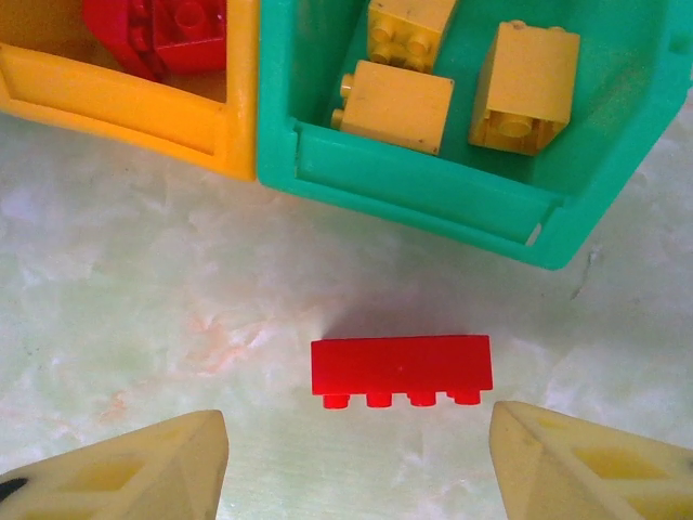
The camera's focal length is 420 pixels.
Query: Quick one: how much further out is the spot at 337,395 than the spot at 214,495?
Result: 64 millimeters
Query: Range to the spot at 265,437?
Result: 176 millimeters
Query: which of the spot at 597,242 and the spot at 551,230 does the camera see from farther away
Result: the spot at 597,242
